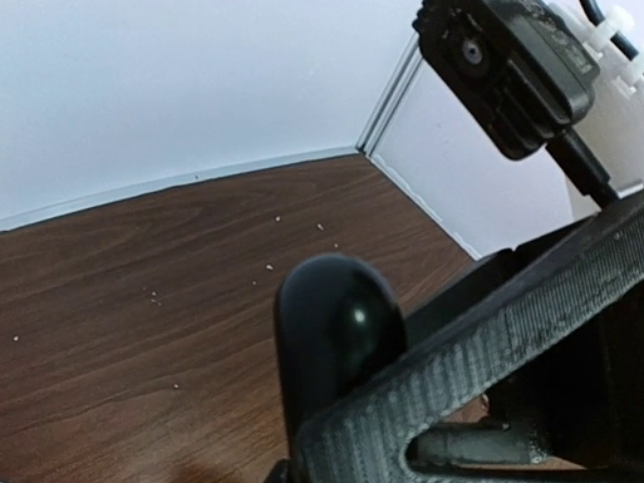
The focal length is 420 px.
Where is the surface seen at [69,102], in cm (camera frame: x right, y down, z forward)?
(-25.8, -14.3, 36.5)

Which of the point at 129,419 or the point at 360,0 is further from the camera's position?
the point at 360,0

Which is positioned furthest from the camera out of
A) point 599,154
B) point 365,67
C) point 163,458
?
point 365,67

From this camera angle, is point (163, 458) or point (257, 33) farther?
point (257, 33)

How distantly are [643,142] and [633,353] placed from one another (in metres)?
0.061

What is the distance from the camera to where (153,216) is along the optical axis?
18.33 inches

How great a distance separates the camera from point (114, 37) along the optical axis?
0.352 metres

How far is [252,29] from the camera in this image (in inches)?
18.00

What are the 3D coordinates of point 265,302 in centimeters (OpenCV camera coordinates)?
(-6.0, 6.4, 44.0)

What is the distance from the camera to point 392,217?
2.113 ft

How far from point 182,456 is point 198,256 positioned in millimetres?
219

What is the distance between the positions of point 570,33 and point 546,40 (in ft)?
0.033

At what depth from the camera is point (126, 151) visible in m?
0.458

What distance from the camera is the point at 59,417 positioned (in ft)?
0.901

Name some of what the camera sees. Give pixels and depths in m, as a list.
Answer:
- glossy charging case (337, 316): 0.069 m

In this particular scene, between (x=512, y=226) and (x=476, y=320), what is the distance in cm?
64.4

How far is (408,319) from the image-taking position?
0.357ft

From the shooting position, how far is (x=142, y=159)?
0.483 metres
